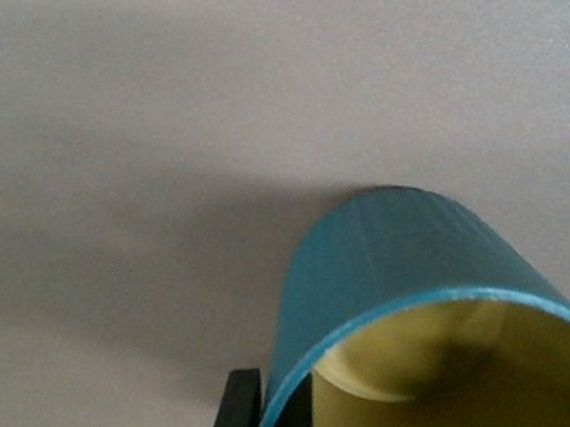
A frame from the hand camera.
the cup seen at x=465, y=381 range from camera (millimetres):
218
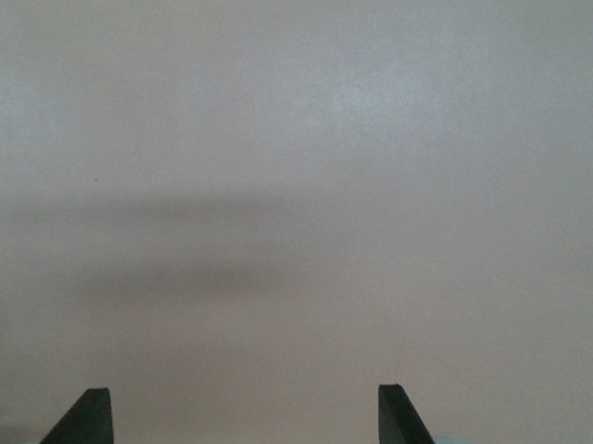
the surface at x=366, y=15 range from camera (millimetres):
552
